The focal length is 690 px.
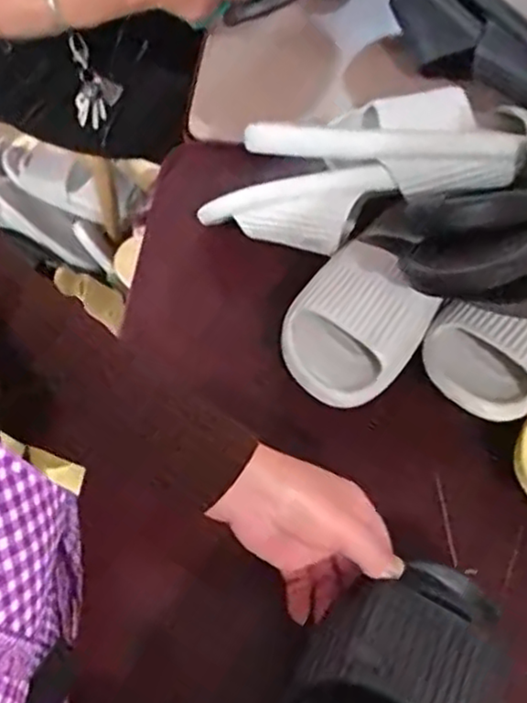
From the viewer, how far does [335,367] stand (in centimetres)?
56.1

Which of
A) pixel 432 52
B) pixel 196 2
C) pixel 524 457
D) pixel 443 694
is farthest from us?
pixel 432 52

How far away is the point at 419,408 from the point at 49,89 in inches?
33.07

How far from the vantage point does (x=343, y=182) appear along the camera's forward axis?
1.886 ft

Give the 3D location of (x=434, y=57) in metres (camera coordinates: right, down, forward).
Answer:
(0.188, -0.323, 0.758)

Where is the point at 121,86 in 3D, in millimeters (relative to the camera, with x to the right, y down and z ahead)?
(-219, -409, 1061)

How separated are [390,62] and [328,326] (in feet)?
1.387

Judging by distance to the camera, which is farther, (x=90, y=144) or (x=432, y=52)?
(x=90, y=144)

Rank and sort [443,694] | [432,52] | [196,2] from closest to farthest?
[443,694] → [196,2] → [432,52]

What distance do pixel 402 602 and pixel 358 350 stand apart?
0.205 m

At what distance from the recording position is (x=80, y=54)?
1.054 m

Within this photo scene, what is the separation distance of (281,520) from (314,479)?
35 mm

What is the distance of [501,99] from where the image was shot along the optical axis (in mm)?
728

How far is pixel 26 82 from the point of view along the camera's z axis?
3.596ft

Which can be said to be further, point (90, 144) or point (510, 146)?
point (90, 144)

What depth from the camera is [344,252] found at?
1.920ft

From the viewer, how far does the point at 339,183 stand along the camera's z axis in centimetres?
57.6

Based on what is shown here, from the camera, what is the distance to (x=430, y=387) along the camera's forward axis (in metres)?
0.580

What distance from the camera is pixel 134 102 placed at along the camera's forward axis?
106.9 cm

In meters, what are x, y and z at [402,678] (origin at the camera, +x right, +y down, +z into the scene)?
(0.084, 0.199, 0.428)

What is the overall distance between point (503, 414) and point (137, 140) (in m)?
0.789

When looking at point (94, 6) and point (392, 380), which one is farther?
point (94, 6)

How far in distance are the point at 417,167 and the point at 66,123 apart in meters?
0.763
